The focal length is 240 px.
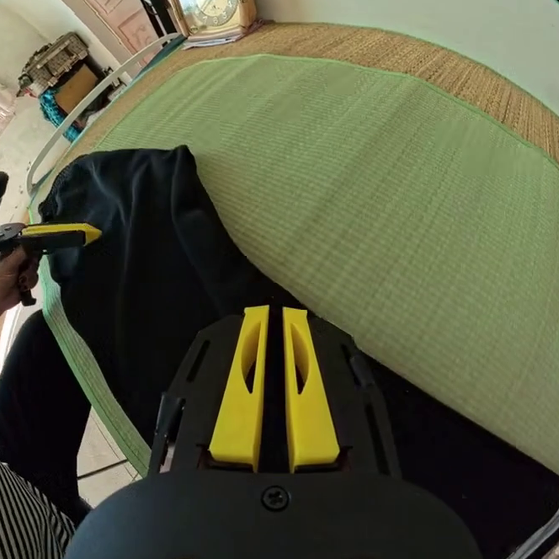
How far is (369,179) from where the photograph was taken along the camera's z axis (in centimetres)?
26.9

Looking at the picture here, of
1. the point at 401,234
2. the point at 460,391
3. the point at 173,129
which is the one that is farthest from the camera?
the point at 173,129

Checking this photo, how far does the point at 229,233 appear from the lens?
291 millimetres

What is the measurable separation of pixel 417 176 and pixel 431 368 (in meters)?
0.225

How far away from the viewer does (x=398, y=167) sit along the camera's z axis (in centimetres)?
26.6

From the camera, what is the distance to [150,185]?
33.3cm

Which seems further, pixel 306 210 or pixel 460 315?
pixel 306 210

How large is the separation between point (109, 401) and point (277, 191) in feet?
1.161

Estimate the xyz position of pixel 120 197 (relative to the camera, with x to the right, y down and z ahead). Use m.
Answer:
(-0.266, -0.149, 0.343)

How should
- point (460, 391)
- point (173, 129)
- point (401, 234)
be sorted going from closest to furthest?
1. point (460, 391)
2. point (401, 234)
3. point (173, 129)

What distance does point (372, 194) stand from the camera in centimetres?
26.2

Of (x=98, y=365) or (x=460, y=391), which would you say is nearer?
(x=460, y=391)

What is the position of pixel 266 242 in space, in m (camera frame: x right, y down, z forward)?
(-0.015, -0.044, 0.274)

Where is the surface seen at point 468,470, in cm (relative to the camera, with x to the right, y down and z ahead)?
(19.4, 17.9, 13.8)

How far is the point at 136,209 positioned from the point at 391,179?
35.0 centimetres

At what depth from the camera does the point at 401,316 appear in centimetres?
21.3

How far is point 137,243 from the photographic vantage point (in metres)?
0.297

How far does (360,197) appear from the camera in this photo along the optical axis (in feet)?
0.867

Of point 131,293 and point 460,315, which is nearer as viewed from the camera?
point 460,315

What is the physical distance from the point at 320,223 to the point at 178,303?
0.184 m

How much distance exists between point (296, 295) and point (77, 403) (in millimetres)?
465

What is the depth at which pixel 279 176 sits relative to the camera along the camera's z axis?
30.2 centimetres

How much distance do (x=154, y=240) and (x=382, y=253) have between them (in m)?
0.284
